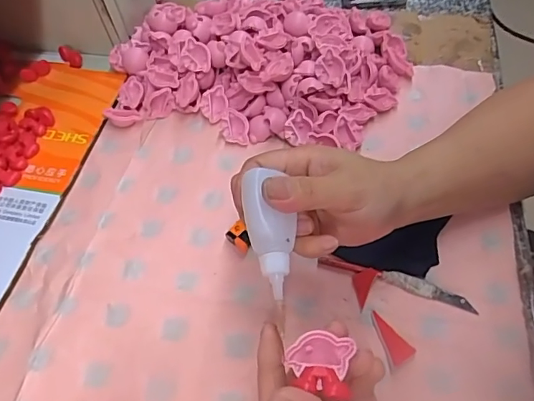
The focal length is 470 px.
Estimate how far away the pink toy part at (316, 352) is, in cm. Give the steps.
Endpoints: (284, 353), (356, 353)
Real span ≈ 3.8 cm
Span in pixels = 356 - 284 = 72 px
Depth = focal length × real span / span in pixels = 470 × 3.8 / 72 = 24.8 cm
